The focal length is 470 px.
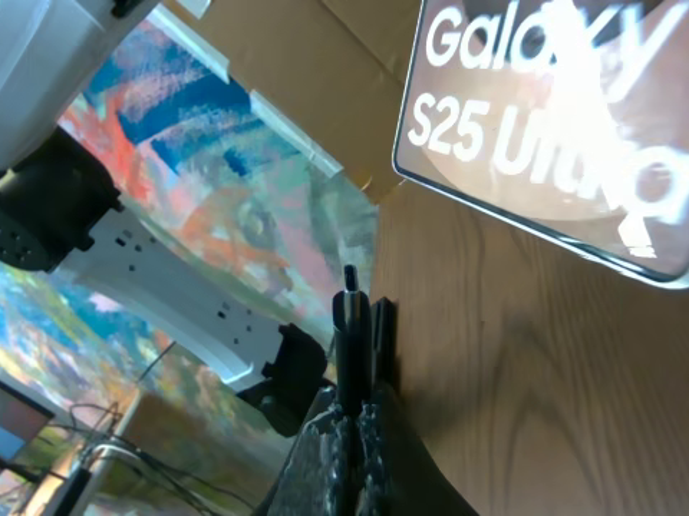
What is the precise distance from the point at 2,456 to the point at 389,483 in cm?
196.0

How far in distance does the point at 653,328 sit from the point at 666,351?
0.023 m

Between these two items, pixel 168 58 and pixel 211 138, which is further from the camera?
pixel 211 138

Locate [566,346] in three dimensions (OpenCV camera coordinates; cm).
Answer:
(19.3, 7.7, 40.5)

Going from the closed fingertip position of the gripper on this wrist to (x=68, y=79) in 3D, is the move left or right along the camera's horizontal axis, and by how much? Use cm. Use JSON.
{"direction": "left", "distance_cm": 17.3}

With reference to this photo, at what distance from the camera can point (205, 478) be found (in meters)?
1.746

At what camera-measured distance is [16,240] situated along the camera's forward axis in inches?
13.32

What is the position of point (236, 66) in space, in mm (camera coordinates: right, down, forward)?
(-200, -354, 855)

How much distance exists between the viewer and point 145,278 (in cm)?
39.0

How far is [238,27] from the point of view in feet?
2.668

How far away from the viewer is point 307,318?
1.239 metres

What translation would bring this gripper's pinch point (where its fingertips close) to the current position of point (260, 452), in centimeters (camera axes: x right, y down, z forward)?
(-30.7, 67.6, 160.4)

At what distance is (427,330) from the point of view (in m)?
0.578

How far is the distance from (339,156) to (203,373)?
889 mm

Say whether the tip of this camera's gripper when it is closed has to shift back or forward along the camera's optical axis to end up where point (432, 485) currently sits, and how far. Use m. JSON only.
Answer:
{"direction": "back", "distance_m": 0.035}

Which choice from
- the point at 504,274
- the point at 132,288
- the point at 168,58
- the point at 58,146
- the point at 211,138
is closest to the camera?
the point at 58,146

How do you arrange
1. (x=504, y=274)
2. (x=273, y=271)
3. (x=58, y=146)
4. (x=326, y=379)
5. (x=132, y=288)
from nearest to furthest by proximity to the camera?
(x=58, y=146) < (x=132, y=288) < (x=326, y=379) < (x=504, y=274) < (x=273, y=271)

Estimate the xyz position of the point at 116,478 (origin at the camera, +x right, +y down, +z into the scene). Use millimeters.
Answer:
(-691, 669, 1403)

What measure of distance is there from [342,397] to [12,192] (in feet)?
1.148

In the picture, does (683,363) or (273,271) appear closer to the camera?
(683,363)

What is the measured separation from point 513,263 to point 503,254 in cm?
2.6

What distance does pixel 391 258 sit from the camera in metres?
0.782

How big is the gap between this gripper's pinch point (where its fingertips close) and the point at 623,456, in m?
0.306

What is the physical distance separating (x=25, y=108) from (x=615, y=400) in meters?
0.456

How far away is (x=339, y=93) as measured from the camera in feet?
2.829

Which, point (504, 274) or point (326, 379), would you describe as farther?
point (504, 274)

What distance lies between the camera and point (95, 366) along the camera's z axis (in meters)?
1.521
